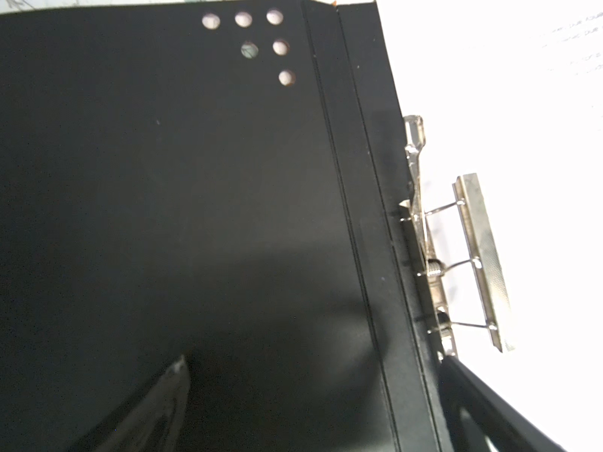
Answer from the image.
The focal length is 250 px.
[request] Please compare the silver metal spine clip at pixel x=476, y=254 and the point at x=560, y=20 and say which is nearer to the camera. Tell me briefly.
[reply] I'd say the silver metal spine clip at pixel x=476, y=254.
[request] Looking at this photo, what's the depth of the point at x=521, y=402? Tell me briefly.
[reply] Maybe 0.117 meters.
[request] Would you say the point at x=163, y=251 lies more than 0.08 meters from where the camera is? (yes/no)
[reply] yes
[request] I want the one farther from the camera, the point at x=424, y=54 or the point at x=202, y=415. Tell me briefly.
[reply] The point at x=424, y=54, it's more distant.
[request] What's the depth to the point at x=449, y=295? Tell me briefly.
[reply] Looks like 0.119 meters.
[request] How far does the point at x=45, y=27 lie from the point of view of this shot? Tell me briefly.
[reply] The point at x=45, y=27 sits about 0.114 meters away.
